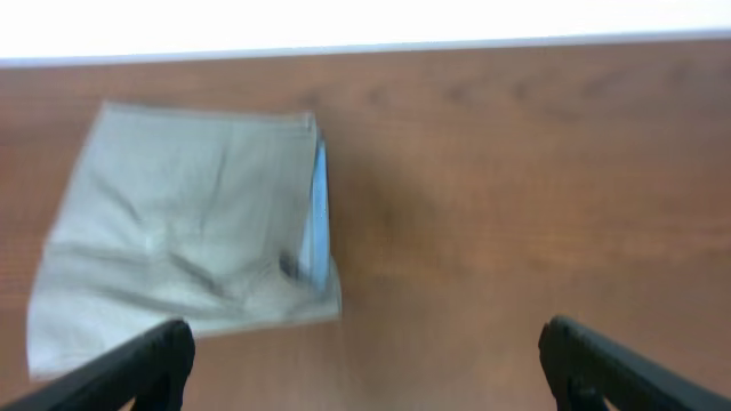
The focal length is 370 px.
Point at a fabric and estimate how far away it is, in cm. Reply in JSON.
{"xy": [174, 240], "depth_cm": 38.1}
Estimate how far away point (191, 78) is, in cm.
51.3
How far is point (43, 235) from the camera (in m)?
0.406
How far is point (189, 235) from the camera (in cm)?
38.2
